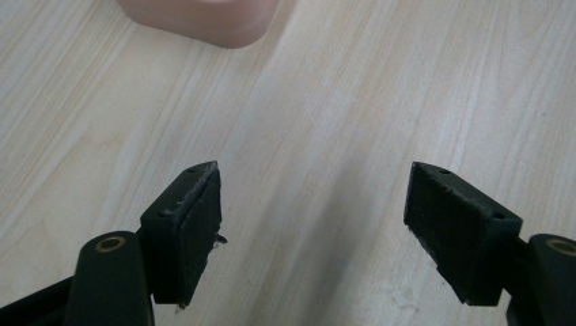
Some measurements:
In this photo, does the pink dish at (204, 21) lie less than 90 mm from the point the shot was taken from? No
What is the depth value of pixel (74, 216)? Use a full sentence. Pixel (74, 216) lies at roughly 141 mm from the camera.
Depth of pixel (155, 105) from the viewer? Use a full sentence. The distance from the camera to pixel (155, 105) comes out to 151 mm.
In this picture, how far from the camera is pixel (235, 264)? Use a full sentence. The picture puts pixel (235, 264) at a depth of 135 mm.
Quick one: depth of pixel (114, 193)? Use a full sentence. The distance from the camera to pixel (114, 193) is 142 mm.
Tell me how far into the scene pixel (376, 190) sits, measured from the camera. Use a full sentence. Seen from the camera, pixel (376, 190) lies at a depth of 140 mm.
